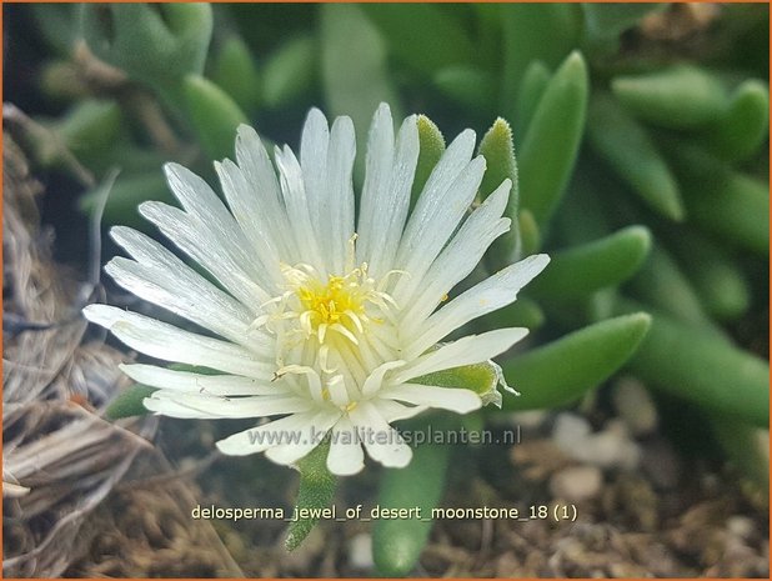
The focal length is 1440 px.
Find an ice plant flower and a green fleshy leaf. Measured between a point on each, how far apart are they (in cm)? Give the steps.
Ice plant flower: at (316, 292), depth ≈ 11.7 cm
Green fleshy leaf: at (554, 139), depth ≈ 13.4 cm
Offset in the image plane ≈ 2.6 cm
Depth offset = 13.4 - 11.7 = 1.7 cm
Distance = sqrt(offset in the image plane^2 + depth offset^2) = sqrt(2.6^2 + 1.7^2) = 3.1 cm
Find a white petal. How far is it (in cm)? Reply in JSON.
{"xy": [178, 342], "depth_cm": 11.1}
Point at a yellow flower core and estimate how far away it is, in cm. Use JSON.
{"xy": [331, 302], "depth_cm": 11.6}
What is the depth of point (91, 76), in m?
0.16
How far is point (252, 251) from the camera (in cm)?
11.8
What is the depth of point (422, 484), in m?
0.13
